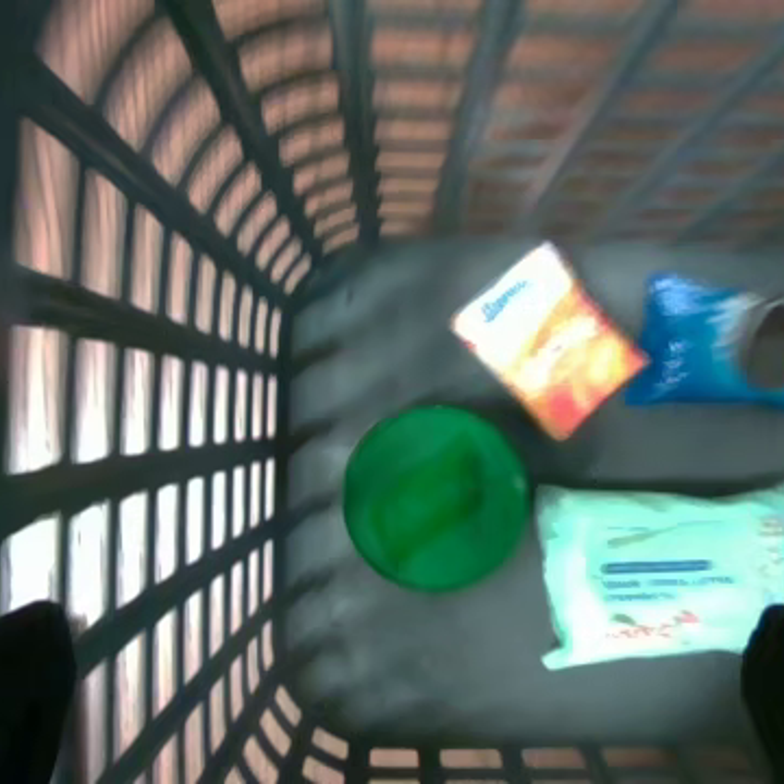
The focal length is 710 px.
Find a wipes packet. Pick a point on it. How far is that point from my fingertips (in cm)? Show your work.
Where the fingertips would meet: pixel (396, 644), depth ≈ 9.5 cm
Wipes packet: pixel (667, 565), depth ≈ 31.7 cm
Forward = object depth - fingertip depth = 31.7 - 9.5 = 22.2 cm
Right of the fingertips ≈ 11.9 cm
Down from the fingertips ≈ 4.3 cm
Straight-line distance = √(forward² + right² + down²) = √(22.2² + 11.9² + 4.3²) = 25.6 cm
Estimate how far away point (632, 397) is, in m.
0.326
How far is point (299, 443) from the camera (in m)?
0.332
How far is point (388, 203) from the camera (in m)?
0.281
